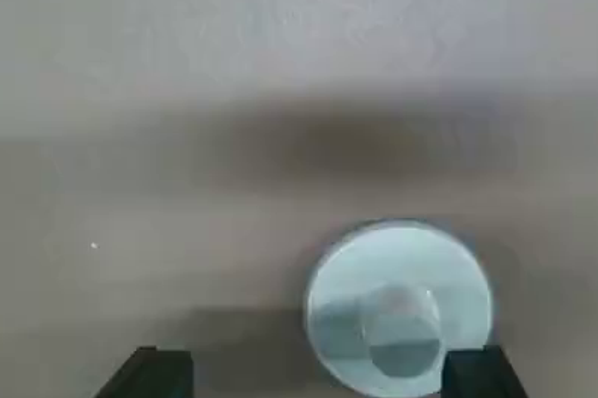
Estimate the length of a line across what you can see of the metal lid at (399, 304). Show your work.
Physical size ~ 6.1 cm
Opposite edges: (330, 374), (461, 243)
Size in the image = sqrt((461 - 330)**2 + (374 - 243)**2) = 185 px
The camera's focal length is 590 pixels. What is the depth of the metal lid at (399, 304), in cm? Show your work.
Depth = focal length * physical size / size in the image = 590 * 6.1 / 185 = 19.5 cm
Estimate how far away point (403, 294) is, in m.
0.187
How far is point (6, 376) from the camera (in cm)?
19.9
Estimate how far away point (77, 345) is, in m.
0.198
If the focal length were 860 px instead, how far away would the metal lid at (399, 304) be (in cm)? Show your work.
Depth = focal length * physical size / size in the image = 860 * 6.1 / 185 = 28.4 cm
